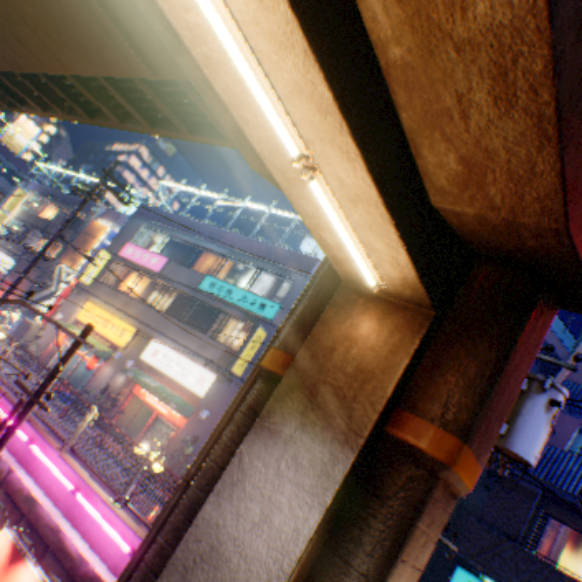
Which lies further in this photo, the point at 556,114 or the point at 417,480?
the point at 417,480

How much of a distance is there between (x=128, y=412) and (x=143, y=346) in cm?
362

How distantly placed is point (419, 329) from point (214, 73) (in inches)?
158

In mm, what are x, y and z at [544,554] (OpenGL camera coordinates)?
(7937, -8265, -16964)

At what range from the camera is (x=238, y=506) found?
670 centimetres

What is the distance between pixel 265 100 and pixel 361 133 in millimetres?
904

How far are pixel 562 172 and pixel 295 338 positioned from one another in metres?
4.57

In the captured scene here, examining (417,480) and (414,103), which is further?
(417,480)

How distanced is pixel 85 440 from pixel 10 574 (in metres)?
13.4

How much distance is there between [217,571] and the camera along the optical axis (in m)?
6.39

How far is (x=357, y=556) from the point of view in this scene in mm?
6181

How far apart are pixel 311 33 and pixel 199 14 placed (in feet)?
3.50

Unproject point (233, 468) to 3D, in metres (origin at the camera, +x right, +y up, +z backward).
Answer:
(-0.76, -2.34, -7.01)

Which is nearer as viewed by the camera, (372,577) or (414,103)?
(414,103)

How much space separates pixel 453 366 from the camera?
680 cm

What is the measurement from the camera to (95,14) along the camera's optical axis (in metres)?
8.16

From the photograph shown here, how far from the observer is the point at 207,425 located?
24.4 m

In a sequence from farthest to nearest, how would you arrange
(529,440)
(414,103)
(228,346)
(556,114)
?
1. (228,346)
2. (529,440)
3. (414,103)
4. (556,114)

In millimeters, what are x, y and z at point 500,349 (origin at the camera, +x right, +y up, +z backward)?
(2640, -739, -6781)

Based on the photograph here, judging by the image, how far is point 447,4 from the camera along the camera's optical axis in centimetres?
372

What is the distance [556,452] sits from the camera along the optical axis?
57.9 feet

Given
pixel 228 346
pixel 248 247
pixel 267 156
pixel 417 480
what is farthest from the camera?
pixel 248 247

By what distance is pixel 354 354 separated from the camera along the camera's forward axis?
7129 millimetres
